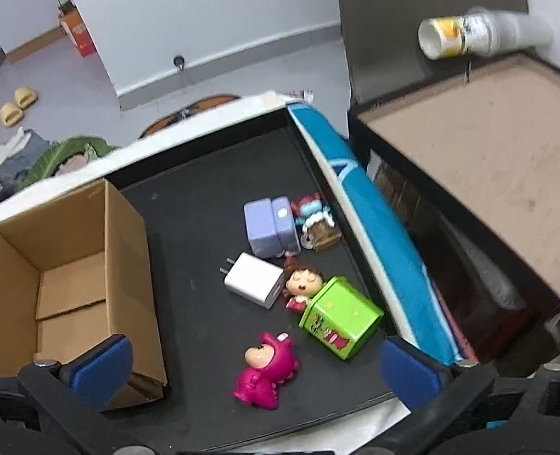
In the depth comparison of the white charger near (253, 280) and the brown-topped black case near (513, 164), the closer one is the white charger.
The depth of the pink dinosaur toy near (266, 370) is 318 mm.
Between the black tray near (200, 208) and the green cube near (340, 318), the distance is 227 mm.
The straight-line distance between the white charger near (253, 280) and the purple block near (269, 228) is 51 mm.
